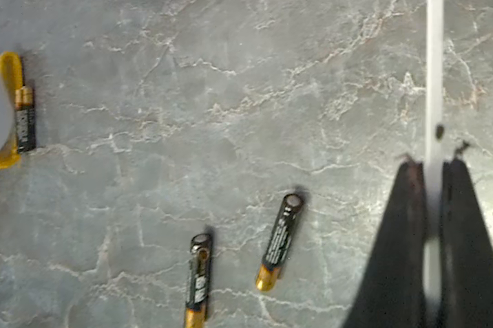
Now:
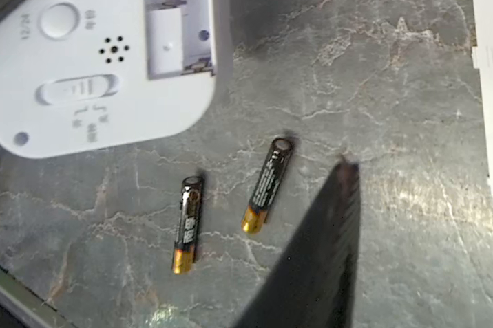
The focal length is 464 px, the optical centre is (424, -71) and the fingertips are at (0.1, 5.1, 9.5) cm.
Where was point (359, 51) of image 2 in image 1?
[367, 105]
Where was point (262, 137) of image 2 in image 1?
[272, 193]
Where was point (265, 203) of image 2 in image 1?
[278, 259]
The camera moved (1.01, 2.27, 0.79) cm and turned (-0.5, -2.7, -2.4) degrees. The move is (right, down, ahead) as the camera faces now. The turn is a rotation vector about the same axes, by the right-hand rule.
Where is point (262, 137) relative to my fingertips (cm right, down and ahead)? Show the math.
Match in image 1: (272, 193)
Lens distortion: small, but non-square pixels can throw off triangulation
Depth by eye ≈ 23.7 cm
Right of the camera ≈ -8.3 cm
Down from the camera ≈ 10.0 cm
Offset = (right, down, depth) − fingertips = (-8.3, 10.0, 23.7) − (0.1, 5.1, 9.5) = (-8.4, 4.9, 14.2) cm
Would closing now pinch that exact spot? no
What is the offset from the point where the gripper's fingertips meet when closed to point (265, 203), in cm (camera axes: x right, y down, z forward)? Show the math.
Match in image 1: (278, 259)
Lens distortion: small, but non-square pixels can throw off triangulation
Depth by eye ≈ 22.3 cm
Right of the camera ≈ -7.7 cm
Down from the camera ≈ 12.3 cm
Offset = (right, down, depth) − fingertips = (-7.7, 12.3, 22.3) − (0.1, 5.1, 9.5) = (-7.8, 7.2, 12.8) cm
Would closing now pinch that exact spot? no
